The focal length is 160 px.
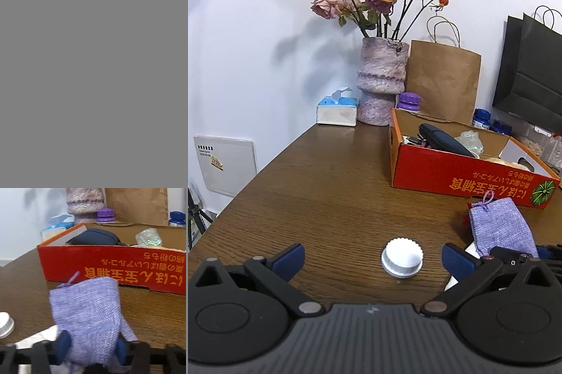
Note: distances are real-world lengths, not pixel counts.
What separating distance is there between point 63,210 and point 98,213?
0.823 ft

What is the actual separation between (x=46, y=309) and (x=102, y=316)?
119mm

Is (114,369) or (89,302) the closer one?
(114,369)

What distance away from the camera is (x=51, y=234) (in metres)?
0.547

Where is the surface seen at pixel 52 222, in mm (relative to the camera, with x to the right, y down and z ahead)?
(-143, -212, 541)

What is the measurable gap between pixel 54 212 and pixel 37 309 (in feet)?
1.929

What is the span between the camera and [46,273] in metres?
0.292

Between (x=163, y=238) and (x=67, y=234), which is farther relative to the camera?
(x=163, y=238)

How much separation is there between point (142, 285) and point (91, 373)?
0.160m

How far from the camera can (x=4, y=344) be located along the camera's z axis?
0.169 metres

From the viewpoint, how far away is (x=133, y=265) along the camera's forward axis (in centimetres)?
22.8

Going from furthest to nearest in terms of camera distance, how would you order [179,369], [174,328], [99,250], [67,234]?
[67,234] > [99,250] > [174,328] > [179,369]

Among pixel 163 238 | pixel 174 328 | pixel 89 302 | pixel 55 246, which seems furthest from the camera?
pixel 163 238

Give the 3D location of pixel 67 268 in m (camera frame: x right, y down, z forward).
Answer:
(-0.044, -0.021, 0.270)

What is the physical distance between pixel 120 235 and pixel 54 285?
0.249 metres

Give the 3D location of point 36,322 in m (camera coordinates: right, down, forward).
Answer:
(-0.076, 0.054, 0.203)

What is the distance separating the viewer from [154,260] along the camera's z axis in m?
0.213

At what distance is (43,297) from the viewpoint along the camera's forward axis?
25.3 cm

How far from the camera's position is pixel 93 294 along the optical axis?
149mm

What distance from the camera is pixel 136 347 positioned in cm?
8.6

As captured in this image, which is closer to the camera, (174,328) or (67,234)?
(174,328)

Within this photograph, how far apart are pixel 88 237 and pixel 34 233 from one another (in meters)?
0.628

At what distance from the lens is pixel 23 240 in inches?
33.14
